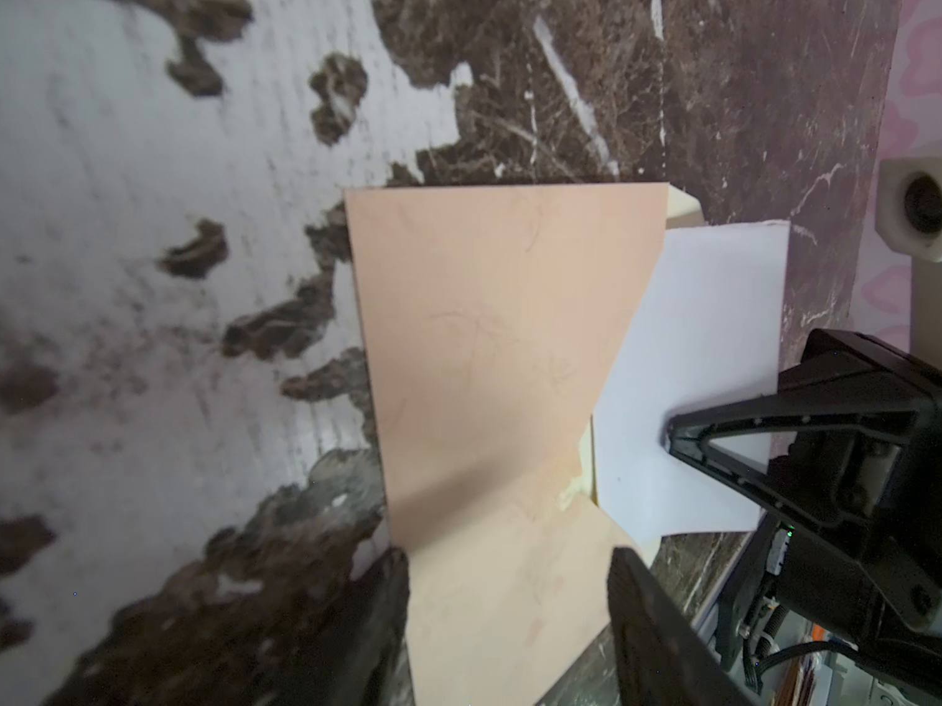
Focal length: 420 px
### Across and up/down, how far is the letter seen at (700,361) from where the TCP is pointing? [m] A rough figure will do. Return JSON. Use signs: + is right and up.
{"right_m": 0.08, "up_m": 0.01}

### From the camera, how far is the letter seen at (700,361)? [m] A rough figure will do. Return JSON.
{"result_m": 0.16}

